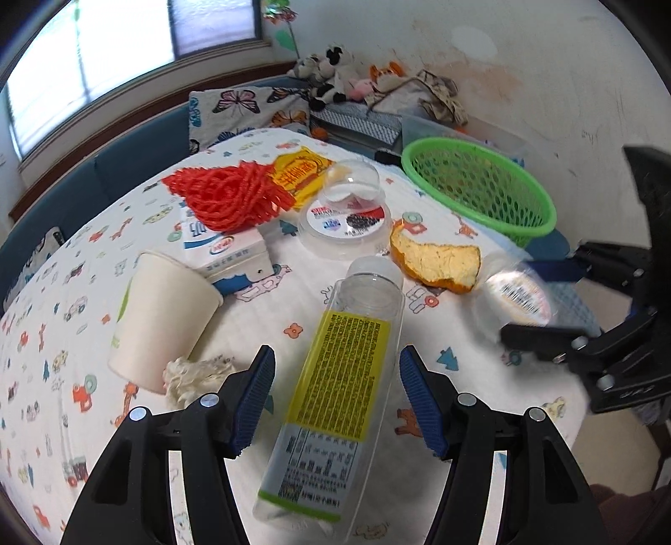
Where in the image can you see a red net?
(227, 197)

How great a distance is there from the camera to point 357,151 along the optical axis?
3.435 feet

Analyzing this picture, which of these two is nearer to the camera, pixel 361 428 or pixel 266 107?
pixel 361 428

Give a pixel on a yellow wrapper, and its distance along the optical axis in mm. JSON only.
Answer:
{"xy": [298, 172], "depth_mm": 278}

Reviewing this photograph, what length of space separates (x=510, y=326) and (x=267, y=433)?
6.20 inches

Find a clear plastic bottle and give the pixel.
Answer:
[344, 377]

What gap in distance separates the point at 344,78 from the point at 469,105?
0.61 m

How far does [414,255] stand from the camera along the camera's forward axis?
220 millimetres

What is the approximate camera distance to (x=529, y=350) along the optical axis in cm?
10.8

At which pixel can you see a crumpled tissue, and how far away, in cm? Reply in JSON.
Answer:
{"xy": [189, 373], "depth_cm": 11.0}

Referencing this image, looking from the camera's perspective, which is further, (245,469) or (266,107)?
(266,107)

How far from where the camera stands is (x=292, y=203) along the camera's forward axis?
0.642ft

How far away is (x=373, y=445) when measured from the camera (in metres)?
0.09

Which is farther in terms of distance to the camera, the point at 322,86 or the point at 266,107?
the point at 322,86

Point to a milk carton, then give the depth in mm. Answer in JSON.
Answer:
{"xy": [227, 252], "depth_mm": 177}

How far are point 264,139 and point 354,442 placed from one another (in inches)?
20.17

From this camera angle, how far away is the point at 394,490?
0.11 metres

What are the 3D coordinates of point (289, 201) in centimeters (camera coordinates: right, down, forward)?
(-3.5, -6.6, 19.4)

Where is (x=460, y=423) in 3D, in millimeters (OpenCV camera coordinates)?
(41, 45, 68)

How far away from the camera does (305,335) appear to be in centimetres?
18.2

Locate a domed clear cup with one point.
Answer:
(348, 210)

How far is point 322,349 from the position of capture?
119 millimetres

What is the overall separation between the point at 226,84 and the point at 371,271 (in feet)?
5.20
